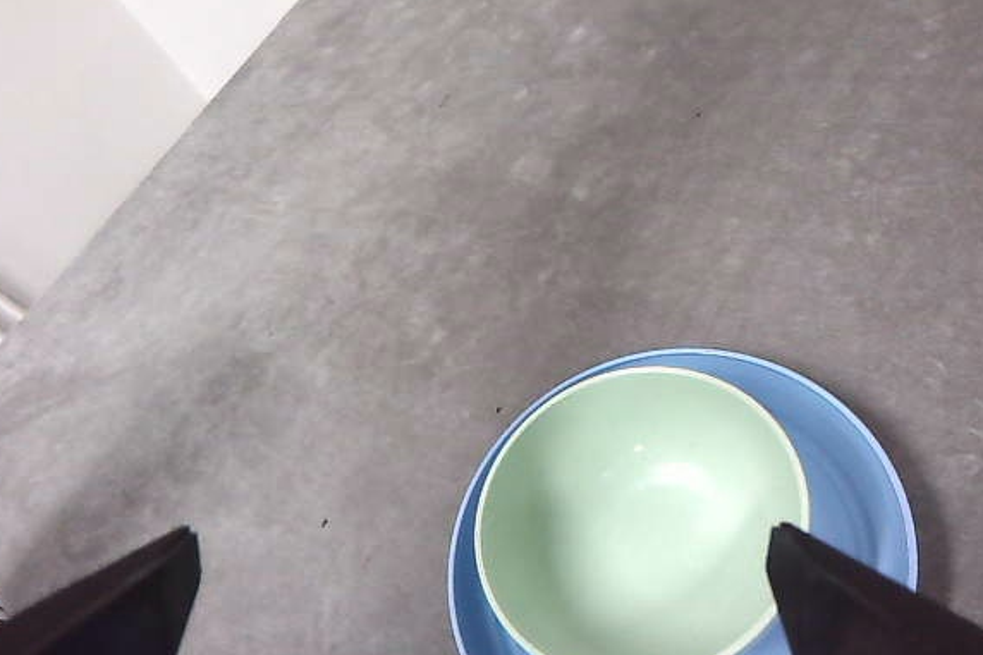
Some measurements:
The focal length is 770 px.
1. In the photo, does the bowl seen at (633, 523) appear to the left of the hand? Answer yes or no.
No.
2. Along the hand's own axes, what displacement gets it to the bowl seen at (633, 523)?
Right 7.1 centimetres, down 13.2 centimetres, forward 21.1 centimetres.
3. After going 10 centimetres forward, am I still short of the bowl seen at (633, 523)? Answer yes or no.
Yes.
